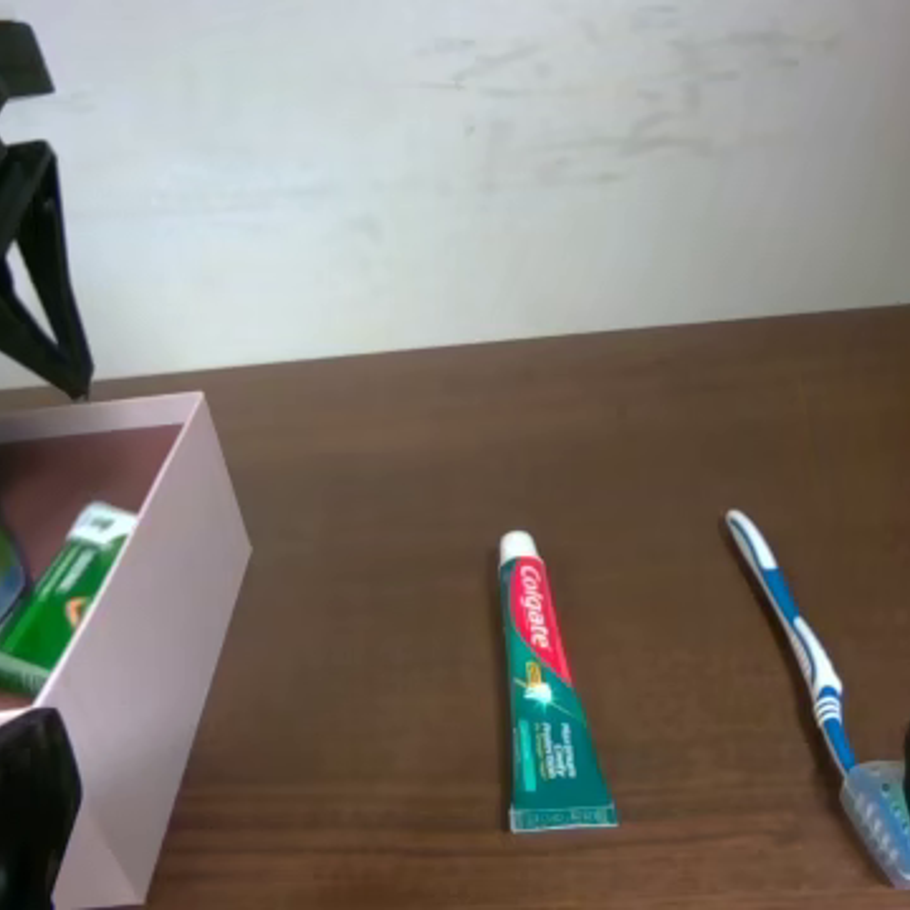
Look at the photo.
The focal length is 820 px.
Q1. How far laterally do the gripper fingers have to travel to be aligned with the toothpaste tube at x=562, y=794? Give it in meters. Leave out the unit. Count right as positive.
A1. +0.031

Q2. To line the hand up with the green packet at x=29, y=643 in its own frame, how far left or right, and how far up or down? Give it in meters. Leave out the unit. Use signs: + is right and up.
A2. (-0.169, -0.125)

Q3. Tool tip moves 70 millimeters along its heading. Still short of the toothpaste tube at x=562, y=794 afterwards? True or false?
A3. true

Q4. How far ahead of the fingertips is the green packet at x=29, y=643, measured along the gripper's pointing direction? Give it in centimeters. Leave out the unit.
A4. 18.1

